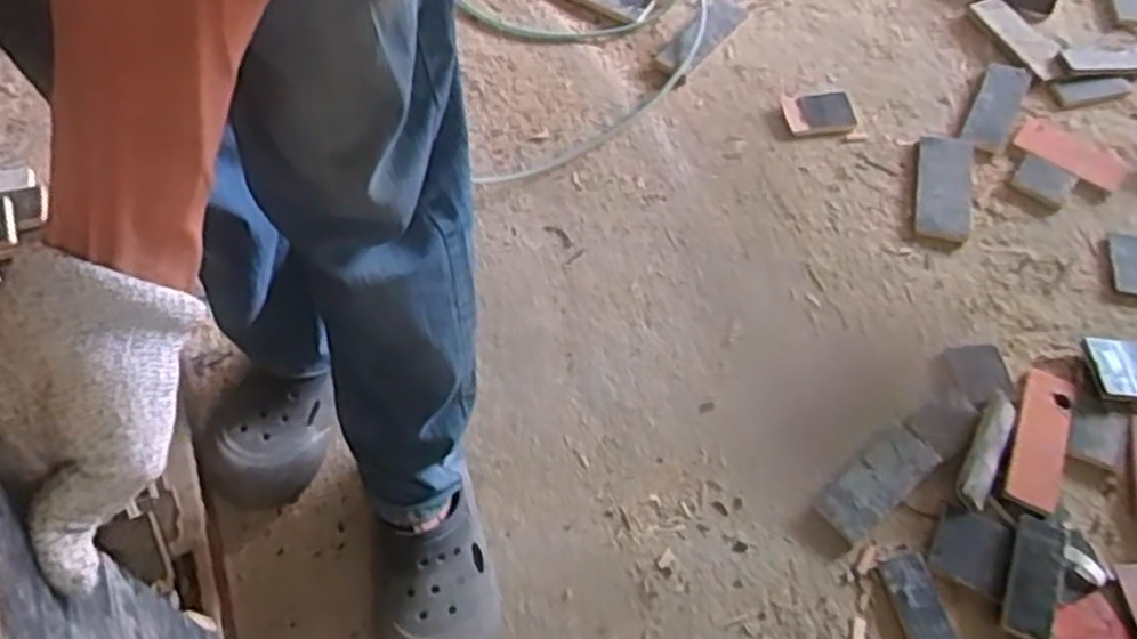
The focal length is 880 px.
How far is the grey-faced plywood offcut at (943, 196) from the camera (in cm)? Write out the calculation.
Opposite edges: (946, 137), (941, 240)
True size ≈ 14.2 cm
Size in the image = √((946 − 941)² + (240 − 137)²) = 103 px
Distance from the camera = focal length × true size ÷ size in the image = 880 × 14.2 ÷ 103 = 121.3 cm
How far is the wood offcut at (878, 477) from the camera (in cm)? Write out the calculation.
Opposite edges: (830, 525), (919, 439)
True size ≈ 13.8 cm
Size in the image = √((919 − 830)² + (525 − 439)²) = 124 px
Distance from the camera = focal length × true size ÷ size in the image = 880 × 13.8 ÷ 124 = 97.9 cm
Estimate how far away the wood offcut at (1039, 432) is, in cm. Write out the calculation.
Opposite edges: (1055, 375), (1029, 508)
True size ≈ 15.5 cm
Size in the image = √((1055 − 1029)² + (508 − 375)²) = 136 px
Distance from the camera = focal length × true size ÷ size in the image = 880 × 15.5 ÷ 136 = 100.3 cm
